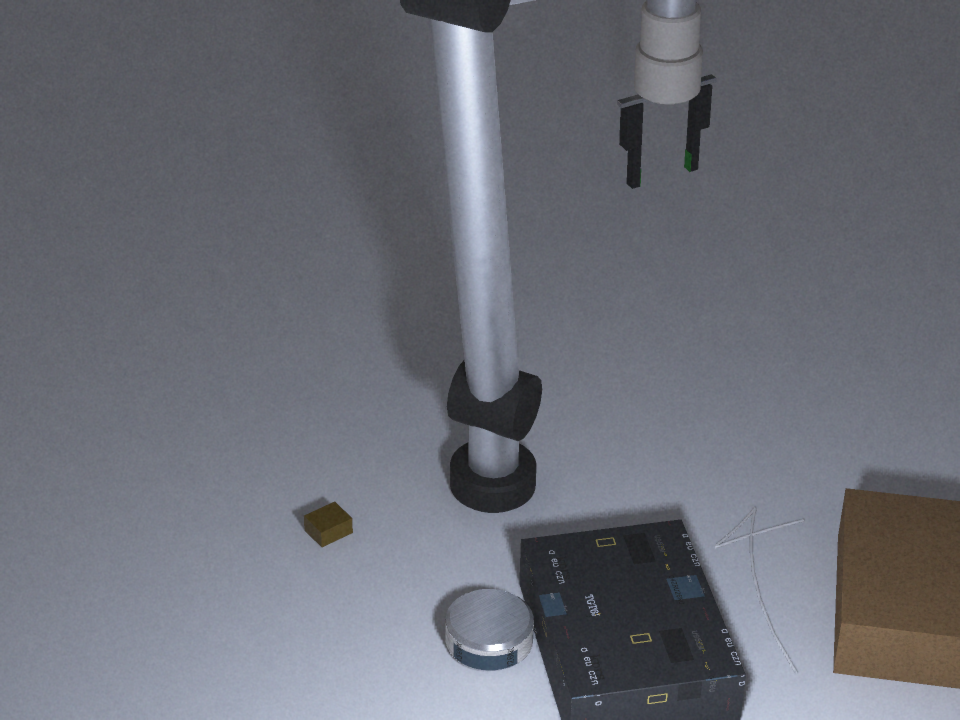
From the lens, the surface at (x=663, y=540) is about 2.03 m away.
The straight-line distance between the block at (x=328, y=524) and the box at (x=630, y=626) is 0.35 m.
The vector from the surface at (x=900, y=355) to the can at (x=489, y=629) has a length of 0.69 m.
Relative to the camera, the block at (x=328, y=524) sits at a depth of 2.11 m.
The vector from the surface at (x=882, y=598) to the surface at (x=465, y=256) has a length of 0.51 m.
